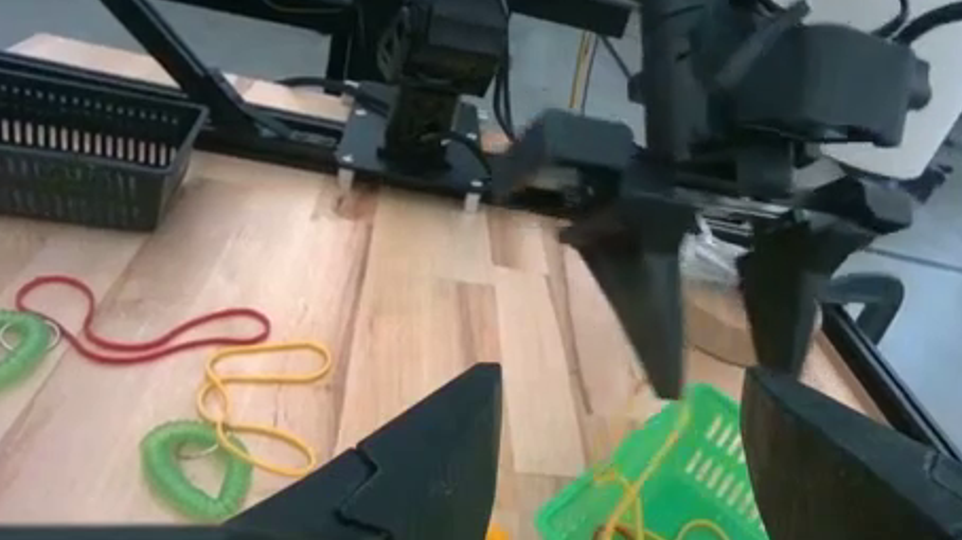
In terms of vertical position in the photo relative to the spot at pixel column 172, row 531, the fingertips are further up.
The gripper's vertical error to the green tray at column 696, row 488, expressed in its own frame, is 7.6 inches down.
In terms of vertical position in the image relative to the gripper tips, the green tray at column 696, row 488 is further down.
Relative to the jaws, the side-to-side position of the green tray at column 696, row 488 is 2.3 inches to the right.
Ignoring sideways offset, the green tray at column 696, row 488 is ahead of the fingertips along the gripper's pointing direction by 8.8 inches.
